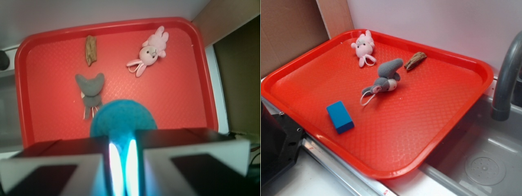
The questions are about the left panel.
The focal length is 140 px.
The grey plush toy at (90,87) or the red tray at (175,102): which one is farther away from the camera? The red tray
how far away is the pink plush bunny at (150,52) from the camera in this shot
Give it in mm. 278 millimeters
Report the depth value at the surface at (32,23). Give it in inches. 9.7 inches
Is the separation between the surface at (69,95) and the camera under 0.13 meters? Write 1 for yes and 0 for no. 0
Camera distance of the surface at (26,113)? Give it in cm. 27.1 centimeters
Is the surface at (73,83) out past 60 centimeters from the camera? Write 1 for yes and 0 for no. 0
